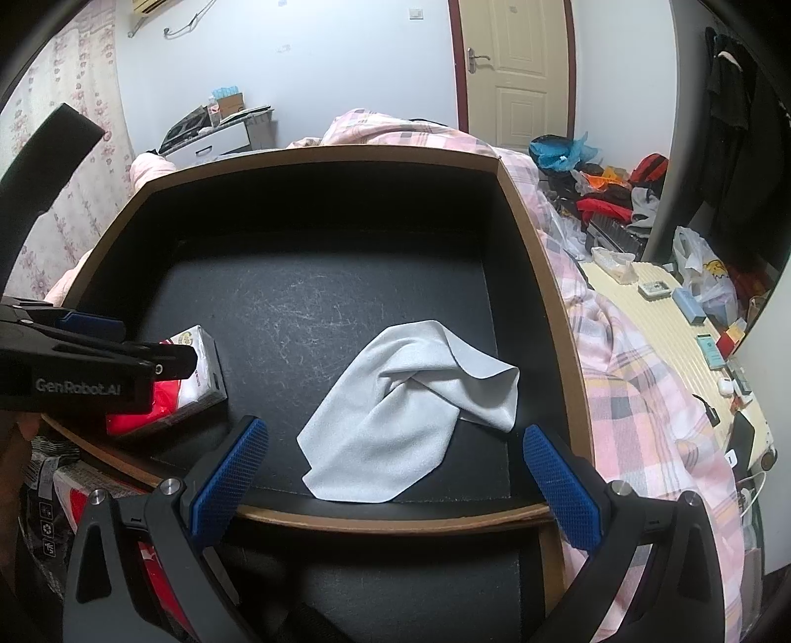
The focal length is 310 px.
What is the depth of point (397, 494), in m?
0.151
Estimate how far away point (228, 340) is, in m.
0.198
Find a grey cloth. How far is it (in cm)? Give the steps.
Position in the image: (411, 411)
Opposite edges: (365, 346), (435, 468)
Span in pixels = sqrt((435 - 365)^2 + (468 - 346)^2) = 141 px
Physical span: about 8.6 cm
Distance from the camera = focal length * physical span / span in pixels = 310 * 8.6 / 141 = 18.9 cm
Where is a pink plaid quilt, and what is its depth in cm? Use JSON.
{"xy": [633, 376], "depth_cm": 16.4}
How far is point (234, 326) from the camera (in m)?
0.204
